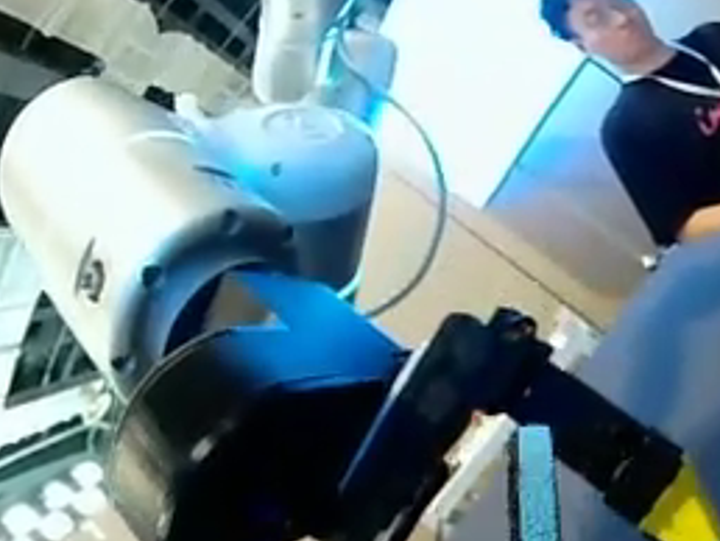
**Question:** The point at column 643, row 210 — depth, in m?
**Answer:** The camera is 1.169 metres from the point at column 643, row 210.

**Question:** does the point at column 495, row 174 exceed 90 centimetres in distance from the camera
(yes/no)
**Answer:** yes

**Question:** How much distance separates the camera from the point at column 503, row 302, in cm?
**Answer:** Somewhere near 231.0 centimetres.

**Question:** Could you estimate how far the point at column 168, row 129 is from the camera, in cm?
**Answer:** I'd say 25.8 centimetres.

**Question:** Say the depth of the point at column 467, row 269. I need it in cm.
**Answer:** 233.9 centimetres, roughly.

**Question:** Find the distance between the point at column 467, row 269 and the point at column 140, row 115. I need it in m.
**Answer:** Estimated: 2.145 metres.

